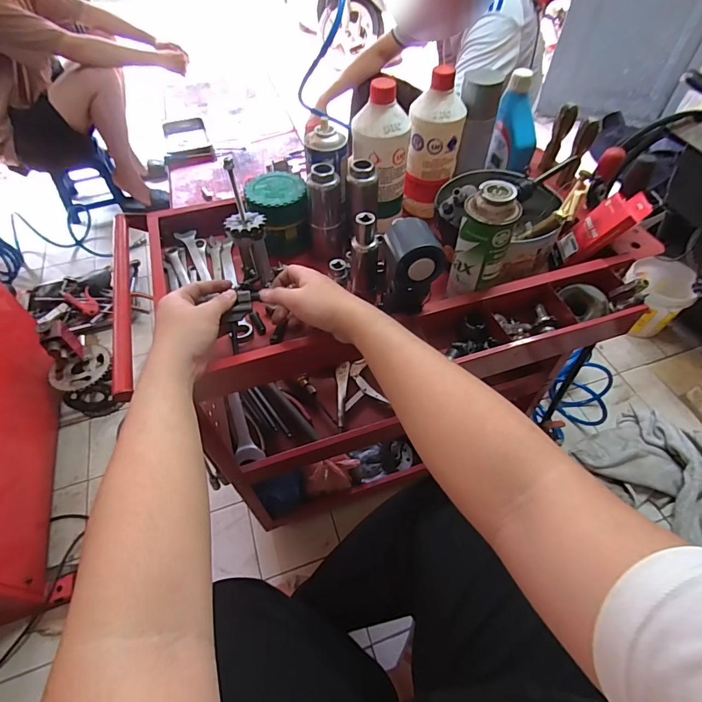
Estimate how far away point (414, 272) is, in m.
0.477
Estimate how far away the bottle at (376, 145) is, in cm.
66.3
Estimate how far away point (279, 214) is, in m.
0.639
